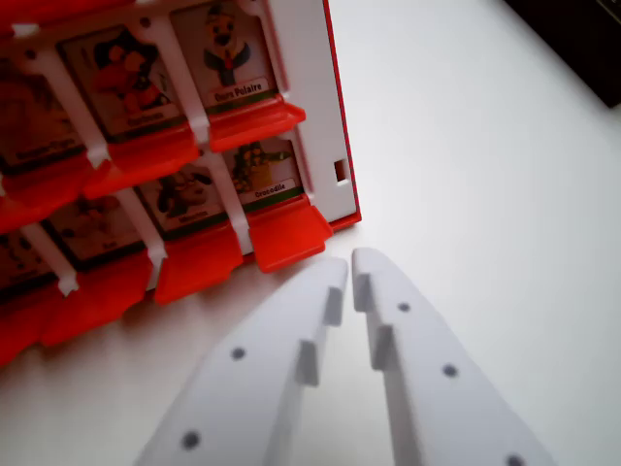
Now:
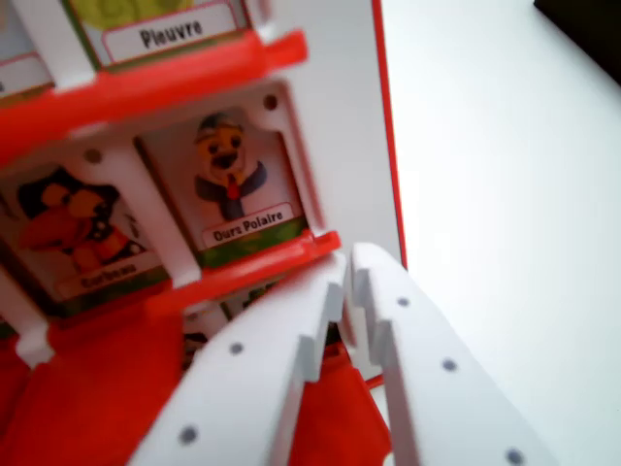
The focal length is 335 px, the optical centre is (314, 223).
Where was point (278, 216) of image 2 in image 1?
[259, 86]
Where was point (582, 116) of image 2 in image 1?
[499, 51]
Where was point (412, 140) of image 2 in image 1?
[366, 65]
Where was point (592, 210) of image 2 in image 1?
[497, 120]
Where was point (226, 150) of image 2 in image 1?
[224, 32]
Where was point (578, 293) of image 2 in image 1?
[480, 178]
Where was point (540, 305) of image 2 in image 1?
[451, 185]
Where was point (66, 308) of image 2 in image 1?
[117, 141]
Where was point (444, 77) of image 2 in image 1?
[394, 16]
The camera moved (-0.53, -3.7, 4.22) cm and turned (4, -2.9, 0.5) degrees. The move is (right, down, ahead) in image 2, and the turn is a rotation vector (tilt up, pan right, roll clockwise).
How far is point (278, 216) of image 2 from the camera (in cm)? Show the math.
Match in image 1: (259, 86)
Lens distortion: small
With the camera's turn undone = (259, 86) rotated by (-4, 2.9, -0.5) degrees = (276, 114)
Disparity in y = 114 − 216 = -102 px
Pixels from centre = 114 − 223 = -109 px
Depth = (focal length × move down − pixels from centre × move ahead) / disparity = (335 × (-3.7) − (-109) × 4.22) / (-102) = (-1239.5 − (-459.98)) / (-102) = -779.52 / (-102) = 7.6 cm
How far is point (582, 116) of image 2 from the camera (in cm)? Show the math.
Match in image 1: (499, 51)
Lens distortion: small
With the camera's turn undone = (499, 51) rotated by (-4, 2.9, -0.5) degrees = (514, 73)
Disparity in x = 514 − 582 = -68 px
Pixels from centre = 514 − 314 = 200 px
Depth = (focal length × move right − pixels from centre × move ahead) / disparity = (335 × (-0.53) − 200 × 4.22) / (-68) = (-177.55 − 844) / (-68) = -1021.55 / (-68) = 15.0 cm
